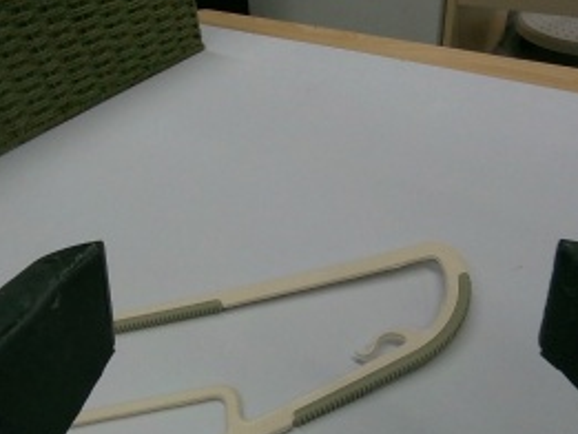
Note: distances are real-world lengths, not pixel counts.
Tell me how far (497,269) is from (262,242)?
0.451 feet

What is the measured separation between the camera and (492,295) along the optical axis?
0.253 m

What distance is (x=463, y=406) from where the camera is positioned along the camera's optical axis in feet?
0.684

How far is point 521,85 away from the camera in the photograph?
420 mm

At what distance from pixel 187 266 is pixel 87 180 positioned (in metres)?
0.142

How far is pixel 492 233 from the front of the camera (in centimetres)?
28.8

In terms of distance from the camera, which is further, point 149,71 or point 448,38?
point 448,38

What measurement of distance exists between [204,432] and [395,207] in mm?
182

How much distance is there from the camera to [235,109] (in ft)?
1.454

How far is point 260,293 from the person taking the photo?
0.875 feet

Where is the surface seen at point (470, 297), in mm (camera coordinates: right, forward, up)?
(96, 253, -43)

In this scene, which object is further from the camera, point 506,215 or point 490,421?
point 506,215

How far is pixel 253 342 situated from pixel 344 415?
0.197 feet

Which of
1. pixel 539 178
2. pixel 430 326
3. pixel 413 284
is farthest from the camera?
pixel 539 178

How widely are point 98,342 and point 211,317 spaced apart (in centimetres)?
17.7

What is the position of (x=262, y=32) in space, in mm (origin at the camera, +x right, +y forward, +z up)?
(-34, 617, 235)

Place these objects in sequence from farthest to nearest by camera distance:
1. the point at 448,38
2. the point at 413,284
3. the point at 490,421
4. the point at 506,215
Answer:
the point at 448,38 > the point at 506,215 > the point at 413,284 > the point at 490,421

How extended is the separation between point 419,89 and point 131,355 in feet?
1.089

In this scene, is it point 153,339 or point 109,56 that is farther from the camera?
point 109,56

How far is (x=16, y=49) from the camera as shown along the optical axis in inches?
15.91

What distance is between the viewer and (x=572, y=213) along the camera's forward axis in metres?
0.294

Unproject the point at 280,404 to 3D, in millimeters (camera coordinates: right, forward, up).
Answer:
(-4, 218, -86)

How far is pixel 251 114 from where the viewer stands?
0.433 metres
